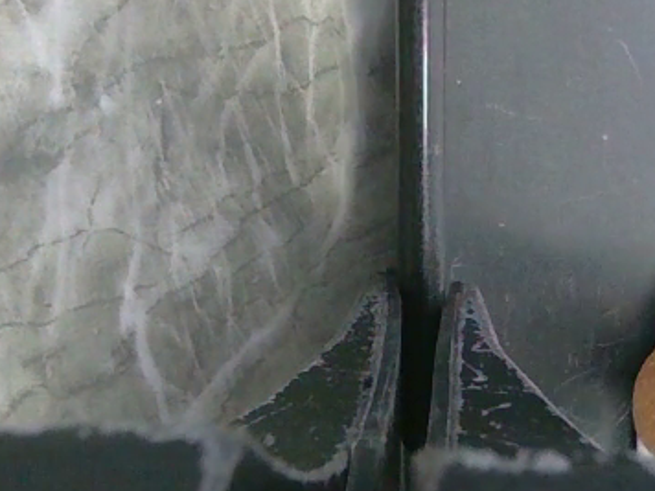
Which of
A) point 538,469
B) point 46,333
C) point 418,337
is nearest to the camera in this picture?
point 538,469

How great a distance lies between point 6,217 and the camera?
0.406ft

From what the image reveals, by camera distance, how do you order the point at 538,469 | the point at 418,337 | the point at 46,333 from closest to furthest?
the point at 538,469 < the point at 418,337 < the point at 46,333

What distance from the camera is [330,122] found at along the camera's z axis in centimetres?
14.2

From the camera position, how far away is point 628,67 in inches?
6.65

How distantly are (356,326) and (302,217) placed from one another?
0.035 m

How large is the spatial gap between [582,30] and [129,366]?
0.359 ft

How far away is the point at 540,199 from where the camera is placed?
0.545 ft

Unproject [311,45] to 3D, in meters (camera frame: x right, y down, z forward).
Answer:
(-0.002, -0.034, 0.137)

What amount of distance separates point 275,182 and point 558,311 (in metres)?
0.076

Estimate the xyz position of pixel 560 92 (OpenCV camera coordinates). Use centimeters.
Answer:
(4.9, -3.2, 16.1)

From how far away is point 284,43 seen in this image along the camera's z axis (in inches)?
5.31

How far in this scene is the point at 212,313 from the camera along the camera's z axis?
14.2 centimetres

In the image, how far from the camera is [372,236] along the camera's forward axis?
0.499 ft

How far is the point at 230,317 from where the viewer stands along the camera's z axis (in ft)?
0.471

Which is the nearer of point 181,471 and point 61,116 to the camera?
point 181,471

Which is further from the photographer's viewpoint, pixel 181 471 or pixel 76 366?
pixel 76 366

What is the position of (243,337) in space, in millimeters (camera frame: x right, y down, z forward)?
(-14, 16, 145)

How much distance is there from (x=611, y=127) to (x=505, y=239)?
0.037 meters

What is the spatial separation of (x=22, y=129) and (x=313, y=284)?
0.179 ft

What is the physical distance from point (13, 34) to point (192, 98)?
0.086ft

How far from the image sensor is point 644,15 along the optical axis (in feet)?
0.550

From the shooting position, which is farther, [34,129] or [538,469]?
[34,129]
